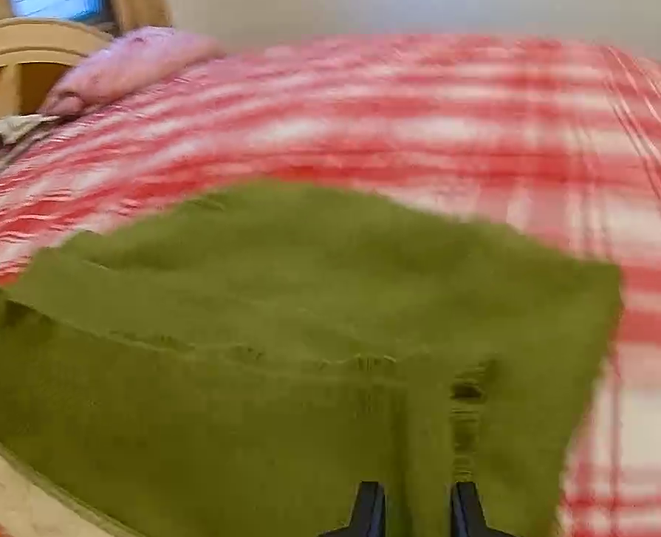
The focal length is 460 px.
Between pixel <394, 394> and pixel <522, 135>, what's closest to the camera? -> Pixel <394, 394>, it seems.
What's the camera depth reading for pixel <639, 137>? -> I'd estimate 37.4 cm.
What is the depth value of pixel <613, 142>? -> About 36.8 cm from the camera.
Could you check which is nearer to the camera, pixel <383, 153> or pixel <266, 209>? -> I'd say pixel <266, 209>.
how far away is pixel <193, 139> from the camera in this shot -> The depth is 56.6 cm.
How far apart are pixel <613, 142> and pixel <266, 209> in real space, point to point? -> approx 32.5 cm
